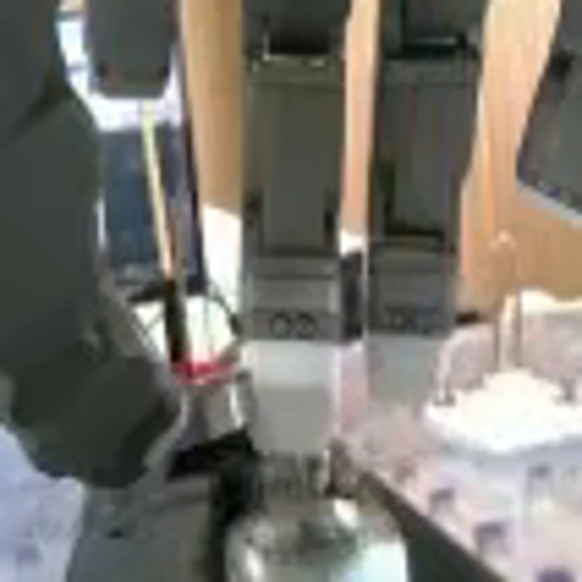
In camera coordinates, the shiny metal bearing near (315, 579) has a depth of 7 cm.
Of point (178, 85) and point (425, 529), the lower depth value goes to point (425, 529).
As the crow flies, point (491, 507) to the shiny metal bearing near (315, 579) is 10 cm.
